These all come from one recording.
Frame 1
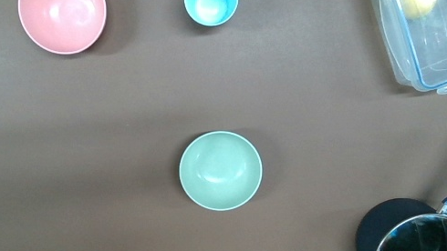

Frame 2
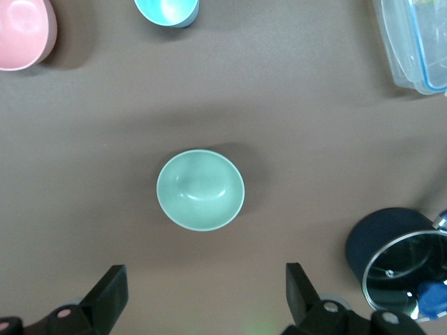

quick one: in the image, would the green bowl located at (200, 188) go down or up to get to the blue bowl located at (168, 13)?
Up

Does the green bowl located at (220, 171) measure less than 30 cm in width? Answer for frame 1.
Yes

